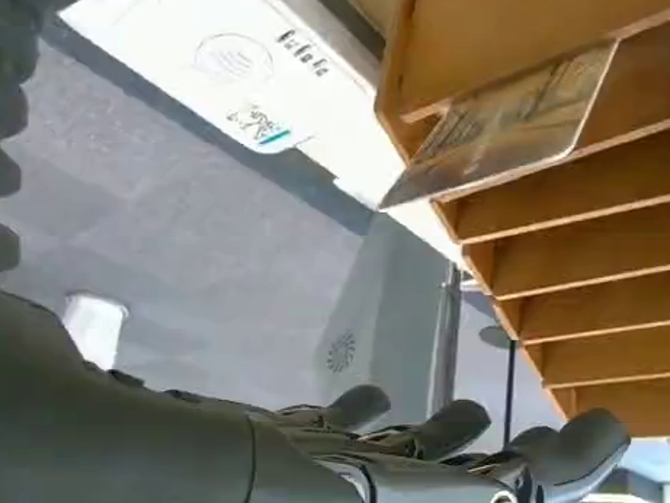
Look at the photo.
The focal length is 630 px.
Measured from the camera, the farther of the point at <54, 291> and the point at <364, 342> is the point at <54, 291>.
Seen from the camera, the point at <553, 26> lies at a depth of 0.2 metres.
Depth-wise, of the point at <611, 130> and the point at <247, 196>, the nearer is the point at <611, 130>.
